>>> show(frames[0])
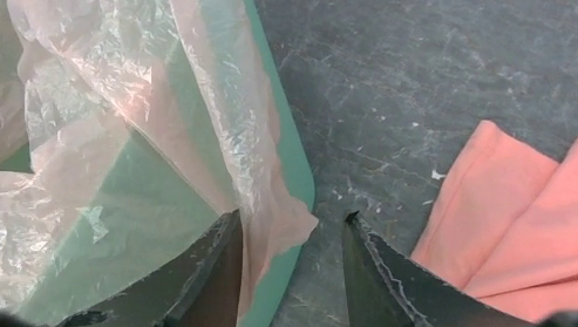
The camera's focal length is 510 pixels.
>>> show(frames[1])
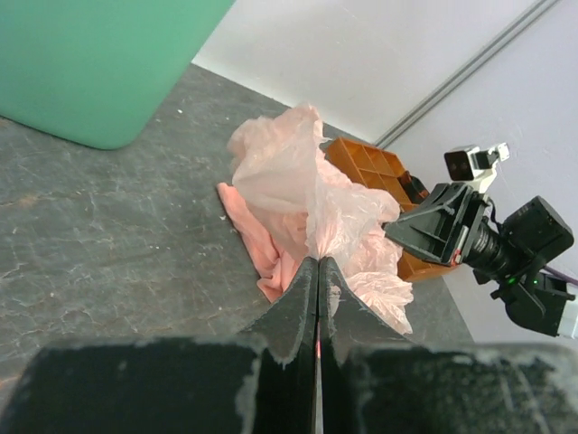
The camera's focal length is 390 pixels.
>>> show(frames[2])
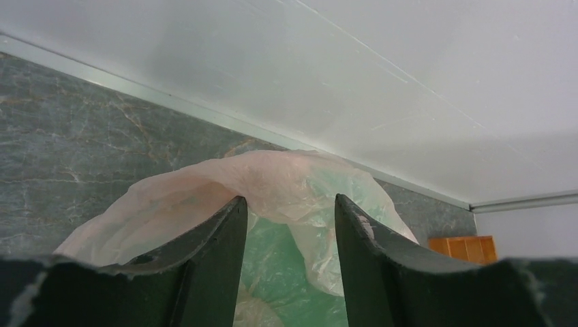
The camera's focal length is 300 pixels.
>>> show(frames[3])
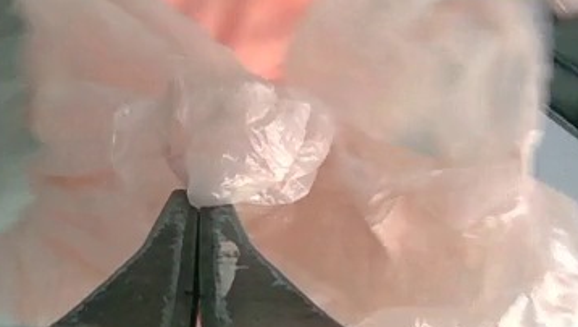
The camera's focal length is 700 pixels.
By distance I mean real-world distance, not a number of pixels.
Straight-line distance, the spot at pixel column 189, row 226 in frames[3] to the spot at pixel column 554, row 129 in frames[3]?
79.1 cm.
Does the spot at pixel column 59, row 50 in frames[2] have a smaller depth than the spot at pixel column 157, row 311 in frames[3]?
No.
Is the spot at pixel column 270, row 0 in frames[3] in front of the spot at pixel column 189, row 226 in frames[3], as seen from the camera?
No.
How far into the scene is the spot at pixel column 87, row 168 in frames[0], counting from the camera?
14.8 cm.
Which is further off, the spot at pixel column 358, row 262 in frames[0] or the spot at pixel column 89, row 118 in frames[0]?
The spot at pixel column 89, row 118 in frames[0].
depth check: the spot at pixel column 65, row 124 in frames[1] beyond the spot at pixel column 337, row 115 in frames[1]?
No.
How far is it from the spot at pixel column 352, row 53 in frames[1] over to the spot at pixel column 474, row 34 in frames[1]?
32.1 cm.
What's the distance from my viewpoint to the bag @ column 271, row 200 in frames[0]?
15.5 cm.
